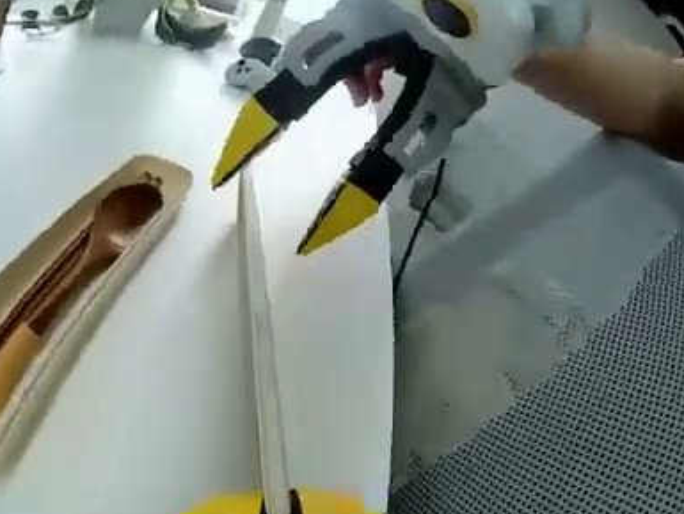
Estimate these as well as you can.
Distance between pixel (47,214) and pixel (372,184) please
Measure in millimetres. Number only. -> 206
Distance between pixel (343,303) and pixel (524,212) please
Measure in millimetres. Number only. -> 159
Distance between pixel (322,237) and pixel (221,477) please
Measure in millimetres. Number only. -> 126
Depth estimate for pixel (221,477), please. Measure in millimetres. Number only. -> 135
